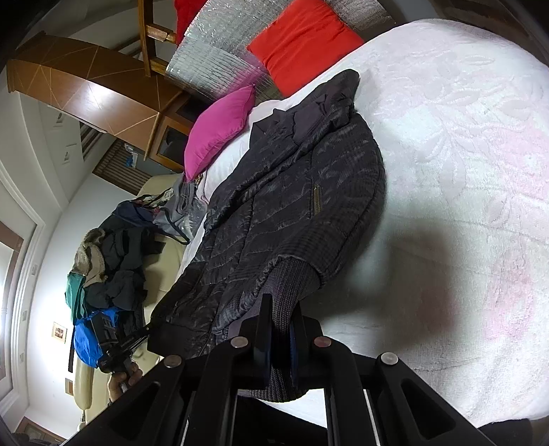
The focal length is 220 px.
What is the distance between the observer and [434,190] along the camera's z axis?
163mm

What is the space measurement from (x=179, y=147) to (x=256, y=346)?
4.248 ft

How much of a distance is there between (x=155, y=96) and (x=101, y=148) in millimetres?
4057

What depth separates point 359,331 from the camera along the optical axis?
168mm

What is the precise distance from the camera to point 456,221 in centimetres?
13.4

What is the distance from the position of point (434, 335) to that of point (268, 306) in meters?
0.131

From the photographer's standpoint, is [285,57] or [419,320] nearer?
[419,320]

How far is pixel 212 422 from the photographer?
1.41 inches

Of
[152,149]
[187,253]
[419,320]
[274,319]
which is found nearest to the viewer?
[274,319]

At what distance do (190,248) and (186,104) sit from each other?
792 mm

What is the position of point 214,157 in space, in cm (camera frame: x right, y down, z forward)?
(-25.3, -27.9, 86.2)

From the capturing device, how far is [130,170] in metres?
3.818

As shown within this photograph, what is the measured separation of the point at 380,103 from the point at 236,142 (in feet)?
1.822

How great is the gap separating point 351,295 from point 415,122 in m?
0.223

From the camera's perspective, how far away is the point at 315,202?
0.878 ft

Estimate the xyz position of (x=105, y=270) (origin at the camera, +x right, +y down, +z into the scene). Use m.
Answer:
(-0.729, 0.186, 0.708)

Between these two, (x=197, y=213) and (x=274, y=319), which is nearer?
(x=274, y=319)

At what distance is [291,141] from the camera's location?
362 millimetres

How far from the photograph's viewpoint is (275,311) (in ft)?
0.326

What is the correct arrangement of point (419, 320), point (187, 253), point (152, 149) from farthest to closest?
1. point (152, 149)
2. point (187, 253)
3. point (419, 320)

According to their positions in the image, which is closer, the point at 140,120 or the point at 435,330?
the point at 435,330

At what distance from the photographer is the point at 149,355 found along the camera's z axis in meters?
0.671

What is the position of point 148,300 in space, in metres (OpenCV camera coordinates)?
(-0.545, 0.320, 0.774)
